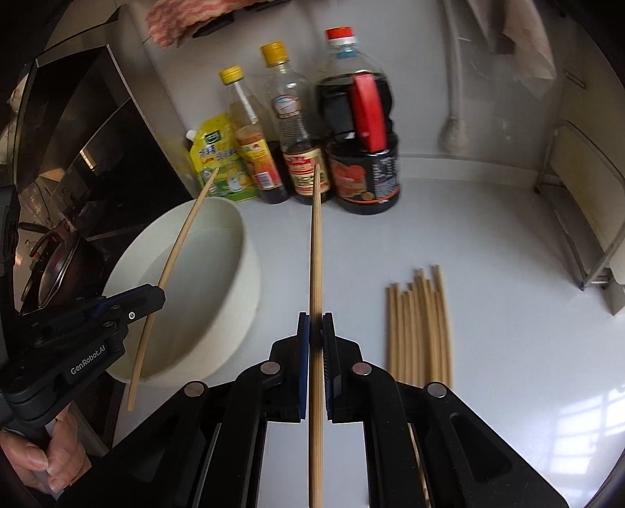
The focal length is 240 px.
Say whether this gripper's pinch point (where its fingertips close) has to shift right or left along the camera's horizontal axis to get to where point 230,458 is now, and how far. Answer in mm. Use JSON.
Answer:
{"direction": "left", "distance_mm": 20}

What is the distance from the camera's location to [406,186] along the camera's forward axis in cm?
36.1

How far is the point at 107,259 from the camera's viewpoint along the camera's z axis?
1.271ft

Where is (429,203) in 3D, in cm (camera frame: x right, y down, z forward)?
(17.5, -9.5, 32.7)

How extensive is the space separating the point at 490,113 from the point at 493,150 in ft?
0.23

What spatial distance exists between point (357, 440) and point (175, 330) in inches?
9.86

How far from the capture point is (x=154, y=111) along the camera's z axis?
11.27 inches

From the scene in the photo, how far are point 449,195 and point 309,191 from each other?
22.4 cm

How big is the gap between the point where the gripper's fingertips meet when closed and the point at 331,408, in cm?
6.6

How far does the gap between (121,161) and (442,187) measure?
626mm

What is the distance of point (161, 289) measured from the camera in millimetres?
159

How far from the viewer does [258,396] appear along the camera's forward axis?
0.06 m

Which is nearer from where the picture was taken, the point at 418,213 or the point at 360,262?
the point at 360,262

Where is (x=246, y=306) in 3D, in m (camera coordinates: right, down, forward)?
(-0.071, 0.042, 0.244)

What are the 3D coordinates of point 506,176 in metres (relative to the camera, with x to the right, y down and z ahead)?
(0.339, -0.159, 0.298)

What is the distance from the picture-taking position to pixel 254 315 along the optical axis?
285 mm

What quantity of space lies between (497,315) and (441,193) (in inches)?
8.45

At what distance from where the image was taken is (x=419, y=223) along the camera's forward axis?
1.012 feet

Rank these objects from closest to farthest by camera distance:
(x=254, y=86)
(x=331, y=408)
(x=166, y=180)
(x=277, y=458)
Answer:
(x=331, y=408) → (x=277, y=458) → (x=254, y=86) → (x=166, y=180)

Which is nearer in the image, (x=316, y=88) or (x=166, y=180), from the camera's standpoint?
(x=316, y=88)

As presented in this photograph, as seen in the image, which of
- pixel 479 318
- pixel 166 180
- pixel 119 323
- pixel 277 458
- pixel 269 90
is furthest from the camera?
pixel 166 180

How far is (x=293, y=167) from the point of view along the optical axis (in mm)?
327

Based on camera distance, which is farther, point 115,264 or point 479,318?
point 115,264

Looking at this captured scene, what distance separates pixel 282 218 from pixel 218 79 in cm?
27.6

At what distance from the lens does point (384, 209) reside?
0.33m

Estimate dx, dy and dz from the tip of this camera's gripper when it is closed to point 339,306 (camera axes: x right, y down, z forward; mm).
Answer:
(27, 9, 137)

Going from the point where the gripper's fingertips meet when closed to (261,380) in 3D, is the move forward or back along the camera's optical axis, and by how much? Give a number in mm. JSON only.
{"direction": "back", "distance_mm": 62}
